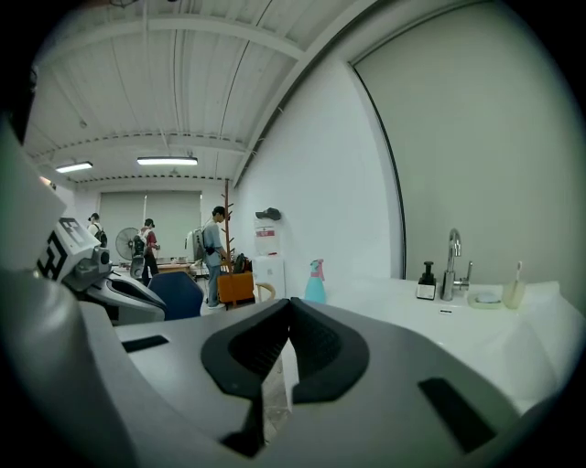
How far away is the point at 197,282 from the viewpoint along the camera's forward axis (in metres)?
2.735

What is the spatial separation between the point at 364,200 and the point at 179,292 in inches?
55.50

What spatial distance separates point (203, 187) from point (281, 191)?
317.8 cm

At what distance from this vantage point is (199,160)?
2.523 metres

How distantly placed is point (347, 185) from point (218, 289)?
2.081 m

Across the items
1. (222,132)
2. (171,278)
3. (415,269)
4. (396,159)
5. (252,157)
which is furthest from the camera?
(252,157)

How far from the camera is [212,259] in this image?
1.769 metres

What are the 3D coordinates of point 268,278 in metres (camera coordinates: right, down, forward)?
(-0.257, 0.485, 1.353)

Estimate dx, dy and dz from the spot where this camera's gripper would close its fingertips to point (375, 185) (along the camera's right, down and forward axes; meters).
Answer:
(0.423, -0.286, 0.519)

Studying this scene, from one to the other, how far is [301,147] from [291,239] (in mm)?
870

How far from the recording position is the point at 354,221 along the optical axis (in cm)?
74.4

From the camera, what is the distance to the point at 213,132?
182.9 cm

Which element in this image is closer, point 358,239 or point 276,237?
point 358,239

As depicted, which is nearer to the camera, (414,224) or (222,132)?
(414,224)

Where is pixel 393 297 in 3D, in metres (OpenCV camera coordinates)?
(0.392, 0.264, 0.447)

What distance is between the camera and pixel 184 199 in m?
3.182

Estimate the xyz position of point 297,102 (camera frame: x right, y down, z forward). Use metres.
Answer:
(0.034, -1.409, 1.197)

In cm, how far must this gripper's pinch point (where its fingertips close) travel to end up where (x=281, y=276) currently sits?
137.9

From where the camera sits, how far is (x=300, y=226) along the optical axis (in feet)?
3.891

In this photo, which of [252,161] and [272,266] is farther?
[252,161]

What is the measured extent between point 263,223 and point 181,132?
2.192 m

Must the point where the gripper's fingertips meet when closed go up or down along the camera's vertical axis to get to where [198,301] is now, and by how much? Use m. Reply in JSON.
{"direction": "down", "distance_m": 0.503}

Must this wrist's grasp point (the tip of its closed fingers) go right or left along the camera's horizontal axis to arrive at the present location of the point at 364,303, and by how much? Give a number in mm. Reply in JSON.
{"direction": "right", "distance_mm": 272}

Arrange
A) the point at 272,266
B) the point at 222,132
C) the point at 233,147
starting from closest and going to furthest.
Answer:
the point at 272,266, the point at 222,132, the point at 233,147

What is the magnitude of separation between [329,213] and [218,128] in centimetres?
230.0

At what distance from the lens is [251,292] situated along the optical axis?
1.941 metres

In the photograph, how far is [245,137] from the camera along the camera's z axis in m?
2.136
